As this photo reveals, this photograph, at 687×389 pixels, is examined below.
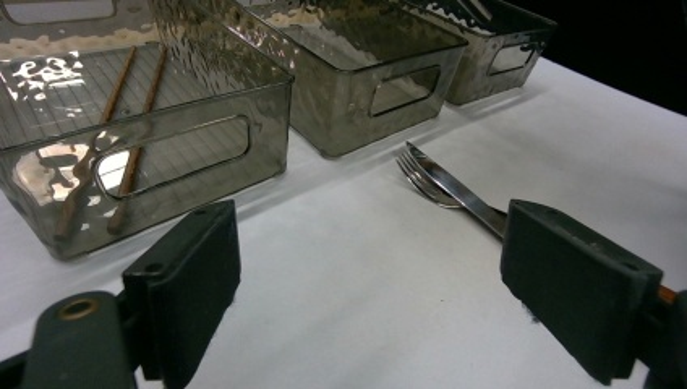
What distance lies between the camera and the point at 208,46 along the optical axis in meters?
0.291

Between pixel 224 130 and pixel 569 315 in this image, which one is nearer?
pixel 569 315

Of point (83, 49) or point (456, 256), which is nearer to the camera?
point (456, 256)

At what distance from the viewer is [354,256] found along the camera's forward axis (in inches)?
8.67

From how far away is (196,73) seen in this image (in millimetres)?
333

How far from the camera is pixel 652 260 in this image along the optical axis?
256mm

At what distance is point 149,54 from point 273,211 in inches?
10.06

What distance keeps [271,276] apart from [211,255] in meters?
0.128

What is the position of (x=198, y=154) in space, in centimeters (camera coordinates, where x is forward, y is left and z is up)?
(25.9, 10.7, 3.0)

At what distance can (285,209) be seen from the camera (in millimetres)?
240

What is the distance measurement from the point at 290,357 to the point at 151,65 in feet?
1.048

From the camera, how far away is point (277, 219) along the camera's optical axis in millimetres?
234

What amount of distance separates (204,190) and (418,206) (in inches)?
5.89

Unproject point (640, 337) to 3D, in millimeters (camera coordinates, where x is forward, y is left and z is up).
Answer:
(64, -55, -26)

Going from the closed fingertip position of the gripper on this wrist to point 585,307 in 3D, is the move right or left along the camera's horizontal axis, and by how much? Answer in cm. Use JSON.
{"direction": "right", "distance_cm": 3.9}

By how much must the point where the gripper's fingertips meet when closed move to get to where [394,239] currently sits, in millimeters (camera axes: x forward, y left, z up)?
(123, -25, -22)

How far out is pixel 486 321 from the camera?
20.1cm

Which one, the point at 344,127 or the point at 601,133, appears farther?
the point at 601,133

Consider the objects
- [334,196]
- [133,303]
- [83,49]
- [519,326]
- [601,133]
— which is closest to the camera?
[133,303]

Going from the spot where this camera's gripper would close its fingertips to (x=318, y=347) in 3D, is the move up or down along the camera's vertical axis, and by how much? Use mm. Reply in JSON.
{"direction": "down", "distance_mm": 69}

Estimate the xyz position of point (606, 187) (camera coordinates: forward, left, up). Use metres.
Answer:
(0.318, -0.240, 0.007)

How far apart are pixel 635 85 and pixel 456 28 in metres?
0.423

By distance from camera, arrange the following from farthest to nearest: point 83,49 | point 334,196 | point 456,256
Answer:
point 83,49
point 334,196
point 456,256

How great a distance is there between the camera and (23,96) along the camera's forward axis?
0.935 ft

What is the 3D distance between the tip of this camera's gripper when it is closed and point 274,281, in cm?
10.8

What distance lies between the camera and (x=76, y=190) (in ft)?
0.548

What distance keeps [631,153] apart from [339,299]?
0.369 meters
